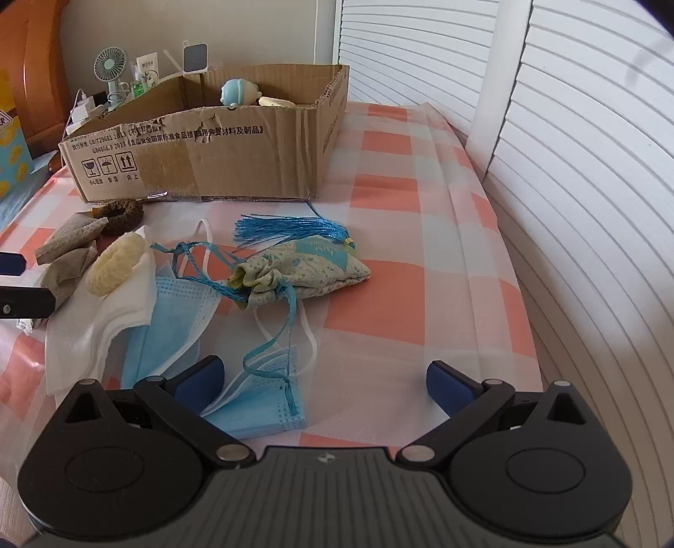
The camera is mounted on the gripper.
From this vantage point, how far off is the floral drawstring bag located at (x=303, y=269)? Round it. Tell me briefly.
It's about 16 centimeters away.
Work out how far the cream scrunchie located at (x=113, y=263) is from the camera's viewpoint. Round it. Tell me briefly.
It's about 15 centimeters away.
Depth of the cardboard box located at (x=202, y=156) from the viewer? Round it. Tell me briefly.
About 21 centimeters from the camera.
Which is farther away in this picture, the spot at (x=536, y=212) or the spot at (x=524, y=365)? Tell me briefly.
The more distant is the spot at (x=536, y=212).
Compute the depth of the spot at (x=102, y=203) in camera coordinates. Round it. Tell me briefly.
Somewhere near 25 centimeters.
Compute the norm of the vector from the floral drawstring bag located at (x=303, y=269) to the spot at (x=524, y=365). Round it. Tell me briefly.
I'd say 14 centimeters.
Report the depth value at the spot at (x=475, y=252). Round it. Tell me briefly.
The camera is 21 centimeters from the spot at (x=475, y=252).
From where this photo was taken, how far away is the spot at (x=139, y=173)? Round it. Tell me briefly.
Estimated at 22 centimeters.
